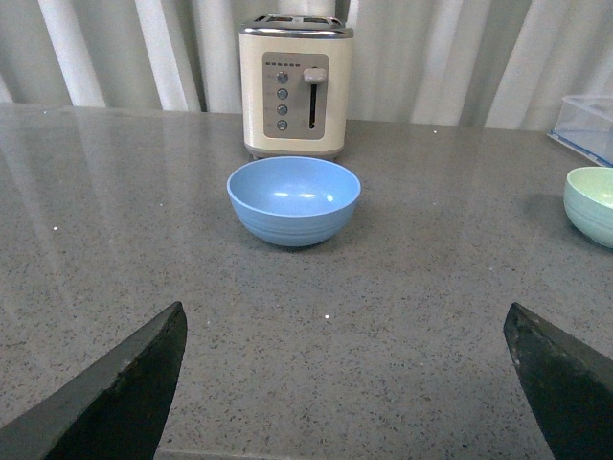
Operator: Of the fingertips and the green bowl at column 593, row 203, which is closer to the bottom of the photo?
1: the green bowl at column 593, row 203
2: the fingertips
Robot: 2
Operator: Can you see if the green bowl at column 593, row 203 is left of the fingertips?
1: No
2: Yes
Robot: 1
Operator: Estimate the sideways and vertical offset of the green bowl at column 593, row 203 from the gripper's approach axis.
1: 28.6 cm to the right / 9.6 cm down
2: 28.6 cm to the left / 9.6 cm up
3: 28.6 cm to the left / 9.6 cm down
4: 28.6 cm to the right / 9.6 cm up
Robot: 1
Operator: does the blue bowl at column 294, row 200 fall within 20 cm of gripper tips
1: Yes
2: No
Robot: 2
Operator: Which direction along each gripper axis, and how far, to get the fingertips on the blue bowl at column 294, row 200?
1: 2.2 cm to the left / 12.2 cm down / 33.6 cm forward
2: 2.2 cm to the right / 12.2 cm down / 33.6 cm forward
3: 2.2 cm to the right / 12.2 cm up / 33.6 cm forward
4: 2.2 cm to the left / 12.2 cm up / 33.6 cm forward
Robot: 1
